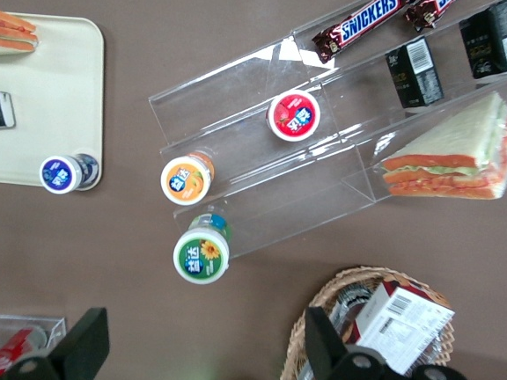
alignment offset from the tool axis to the black packet at (409, 62) (centimetres; count right and down as positive):
(20.6, -17.1)
end effector to the wicker basket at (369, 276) axial (centimetres):
34.2
forward distance from fingertips along the gripper's pointing direction to the black packet at (409, 62) (centimetres):
24.2
lateral correction for the wicker basket (centimetres; use signs: + is right):
21.6
the sandwich at (457, 160) left-right relation to gripper:
right
the sandwich at (457, 160) distance along gripper axis (centimetres):
14.9
